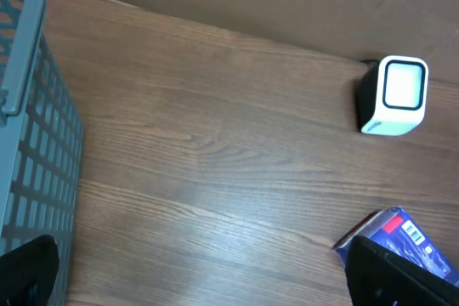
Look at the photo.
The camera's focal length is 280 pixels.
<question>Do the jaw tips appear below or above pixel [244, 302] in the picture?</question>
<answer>above</answer>
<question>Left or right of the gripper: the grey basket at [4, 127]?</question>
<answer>left</answer>
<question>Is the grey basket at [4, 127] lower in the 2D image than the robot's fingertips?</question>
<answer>no</answer>
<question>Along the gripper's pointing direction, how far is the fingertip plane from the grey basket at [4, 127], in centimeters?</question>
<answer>12.5</answer>
